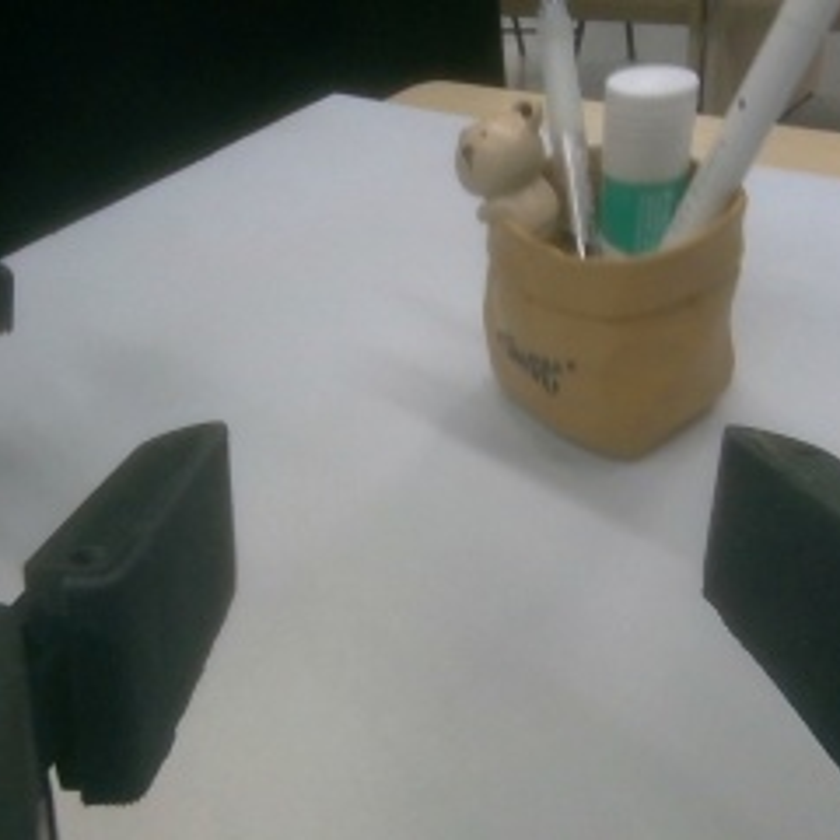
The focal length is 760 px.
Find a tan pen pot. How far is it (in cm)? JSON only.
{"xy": [607, 327], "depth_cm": 21.9}
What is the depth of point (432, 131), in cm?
50.9
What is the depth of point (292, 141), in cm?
54.1
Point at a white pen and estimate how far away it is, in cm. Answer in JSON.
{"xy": [715, 197], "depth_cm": 21.4}
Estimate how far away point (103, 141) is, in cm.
102.7
